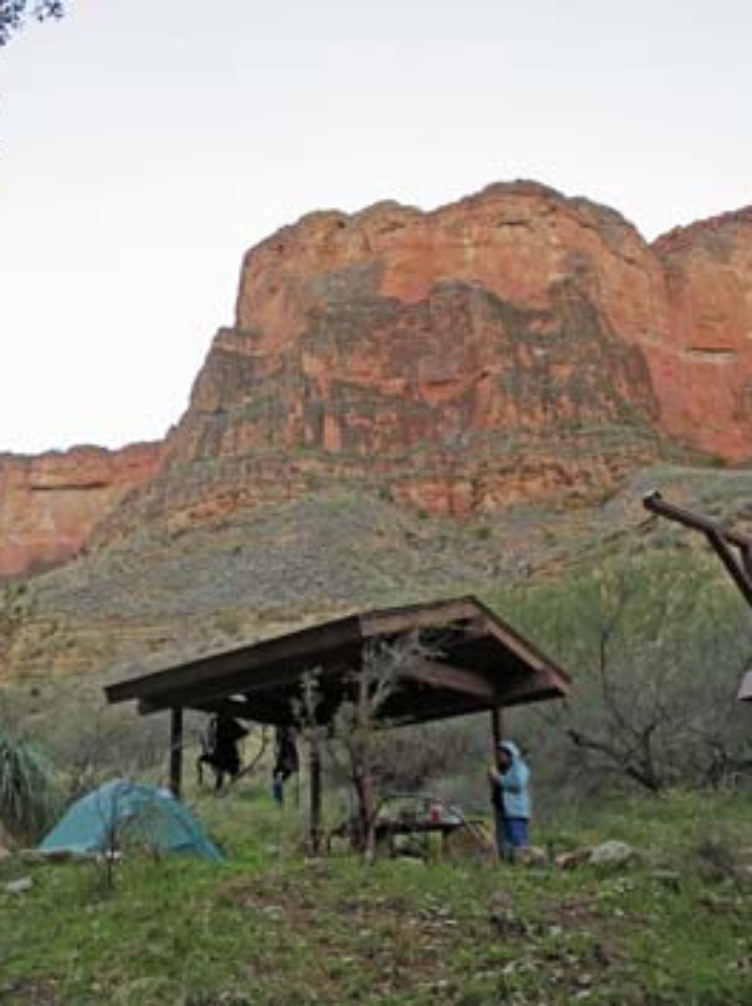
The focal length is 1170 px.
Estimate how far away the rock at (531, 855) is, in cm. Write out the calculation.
Endpoints: (511, 854), (551, 857)
Actual size: about 31.2 cm
Size in the image = sqrt((551 - 511)^2 + (857 - 854)^2) = 40 px
Distance from the camera = focal length * actual size / size in the image = 1170 * 31.2 / 40 = 912.6 cm
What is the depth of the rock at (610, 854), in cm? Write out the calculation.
Endpoints: (587, 857), (637, 851)
Actual size: about 36.0 cm
Size in the image = sqrt((637 - 587)^2 + (857 - 851)^2) = 50 px
Distance from the camera = focal length * actual size / size in the image = 1170 * 36.0 / 50 = 842.4 cm
